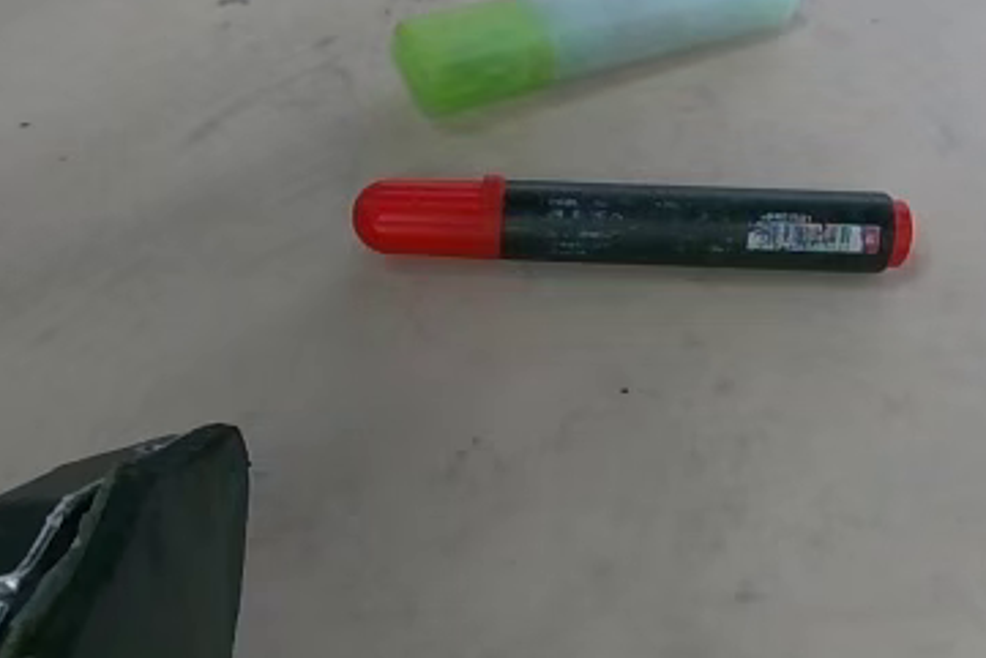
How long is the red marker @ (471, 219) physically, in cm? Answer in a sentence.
The overall length of the red marker @ (471, 219) works out to 10.7 centimeters.
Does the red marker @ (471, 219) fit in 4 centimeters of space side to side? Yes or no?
Yes
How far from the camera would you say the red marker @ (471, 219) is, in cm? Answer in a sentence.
Measured from the camera, the red marker @ (471, 219) is 20.7 centimeters away.
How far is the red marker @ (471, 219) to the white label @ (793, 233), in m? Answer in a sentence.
distance from the red marker @ (471, 219) to the white label @ (793, 233) is roughly 0.062 meters
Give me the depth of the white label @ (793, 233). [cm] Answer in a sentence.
The distance from the camera to the white label @ (793, 233) is 20.7 centimeters.
